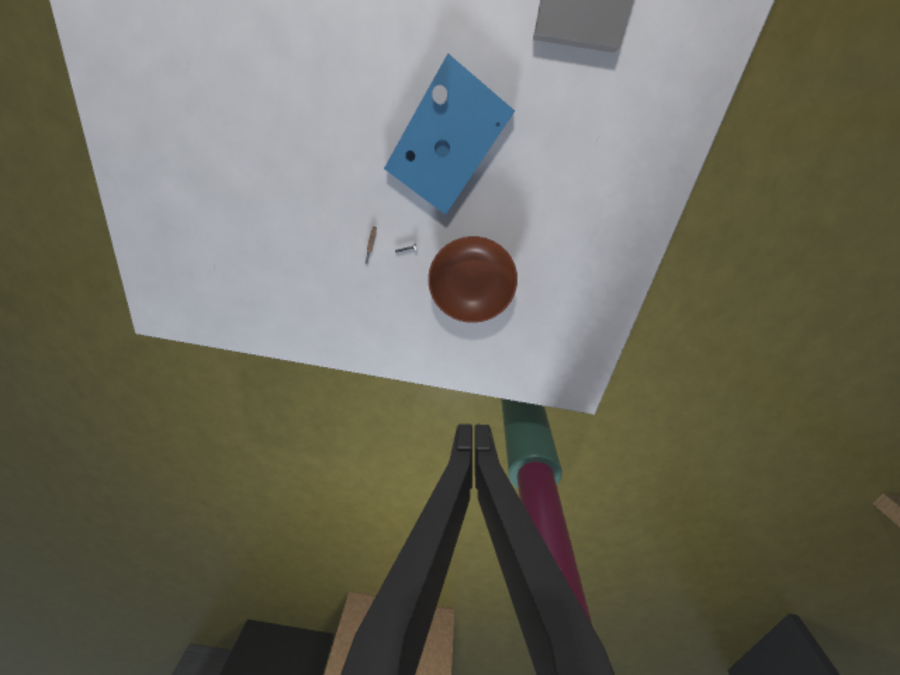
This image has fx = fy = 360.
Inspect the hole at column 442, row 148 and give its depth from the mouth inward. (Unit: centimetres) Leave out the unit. 0.6
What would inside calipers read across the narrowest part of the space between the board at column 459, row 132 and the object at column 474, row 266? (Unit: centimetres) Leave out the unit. 3.2
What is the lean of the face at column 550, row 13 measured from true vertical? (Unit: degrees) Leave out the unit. 90
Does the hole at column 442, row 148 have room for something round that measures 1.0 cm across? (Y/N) Y.
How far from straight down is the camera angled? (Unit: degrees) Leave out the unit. 26
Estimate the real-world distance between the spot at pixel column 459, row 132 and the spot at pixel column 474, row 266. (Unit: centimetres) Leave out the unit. 15.5
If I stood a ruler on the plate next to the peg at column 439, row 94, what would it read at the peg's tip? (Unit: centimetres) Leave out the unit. 1.0
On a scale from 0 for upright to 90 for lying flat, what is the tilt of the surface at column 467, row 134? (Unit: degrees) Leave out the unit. 90
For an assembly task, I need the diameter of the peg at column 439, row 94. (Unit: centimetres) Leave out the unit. 1.6
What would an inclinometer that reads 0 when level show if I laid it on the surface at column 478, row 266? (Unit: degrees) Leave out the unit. 0
